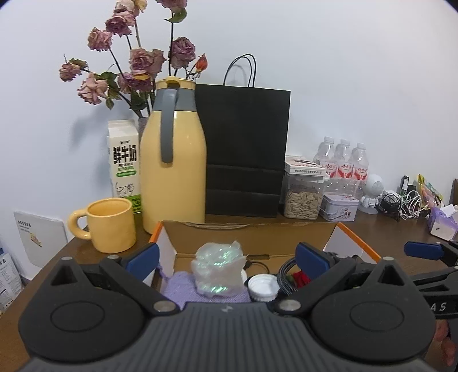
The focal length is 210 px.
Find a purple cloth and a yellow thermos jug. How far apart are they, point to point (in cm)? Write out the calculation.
Purple cloth: at (180, 290), depth ≈ 22.2 cm
Yellow thermos jug: at (172, 145), depth ≈ 34.2 cm
Offset across the image ≈ 19.3 cm
Depth offset = 34.2 - 22.2 = 12.0 cm
Straight-line distance = sqrt(offset across the image^2 + depth offset^2) = sqrt(19.3^2 + 12.0^2) = 22.7 cm
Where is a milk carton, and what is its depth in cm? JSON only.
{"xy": [123, 134], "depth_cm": 44.7}
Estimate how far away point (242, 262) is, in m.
0.214
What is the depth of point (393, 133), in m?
0.597
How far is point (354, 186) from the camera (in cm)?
60.4
